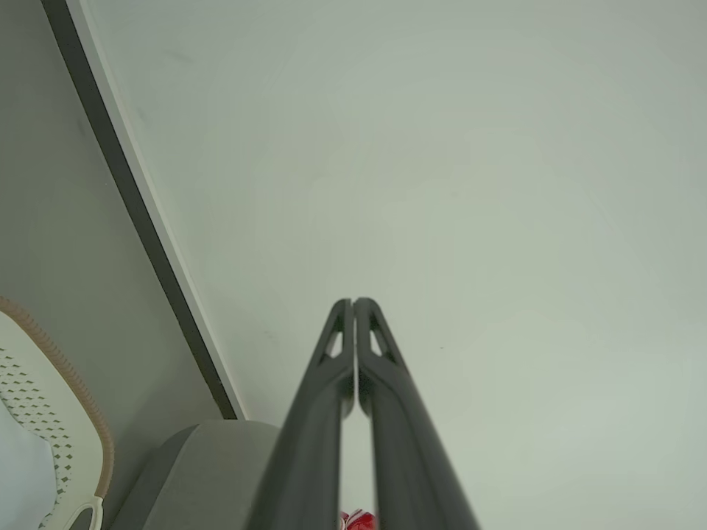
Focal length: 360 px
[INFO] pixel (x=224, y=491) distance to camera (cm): 56.2
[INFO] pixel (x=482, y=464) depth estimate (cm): 99.9
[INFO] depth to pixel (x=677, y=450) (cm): 90.4
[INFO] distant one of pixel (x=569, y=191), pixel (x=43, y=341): pixel (x=569, y=191)
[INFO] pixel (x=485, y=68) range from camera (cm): 54.0
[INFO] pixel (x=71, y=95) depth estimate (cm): 57.3
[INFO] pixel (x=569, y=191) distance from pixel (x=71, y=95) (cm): 84.8
